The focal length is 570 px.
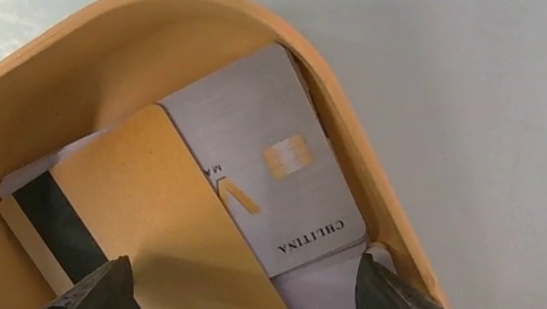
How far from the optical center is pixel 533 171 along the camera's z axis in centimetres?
15.4

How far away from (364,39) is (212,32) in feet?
0.133

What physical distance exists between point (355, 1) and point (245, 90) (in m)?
0.037

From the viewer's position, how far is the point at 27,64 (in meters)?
0.117

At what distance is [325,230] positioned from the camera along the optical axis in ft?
0.481

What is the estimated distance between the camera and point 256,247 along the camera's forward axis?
0.148 metres

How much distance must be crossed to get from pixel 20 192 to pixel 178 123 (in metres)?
0.047

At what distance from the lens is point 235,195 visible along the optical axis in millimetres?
146

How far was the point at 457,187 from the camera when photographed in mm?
156

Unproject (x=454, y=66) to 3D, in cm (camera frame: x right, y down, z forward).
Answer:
(4.7, -2.2, 15.2)

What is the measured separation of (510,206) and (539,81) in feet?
0.109

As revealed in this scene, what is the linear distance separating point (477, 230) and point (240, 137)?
7.0cm

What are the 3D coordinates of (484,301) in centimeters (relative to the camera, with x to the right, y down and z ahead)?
(5.9, 4.2, 16.0)

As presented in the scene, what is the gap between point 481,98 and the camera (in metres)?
0.153

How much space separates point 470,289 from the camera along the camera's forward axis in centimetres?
16.0

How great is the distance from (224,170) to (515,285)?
0.286ft

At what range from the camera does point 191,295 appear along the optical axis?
0.150m

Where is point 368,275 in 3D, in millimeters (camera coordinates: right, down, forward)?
(22, 28, 133)
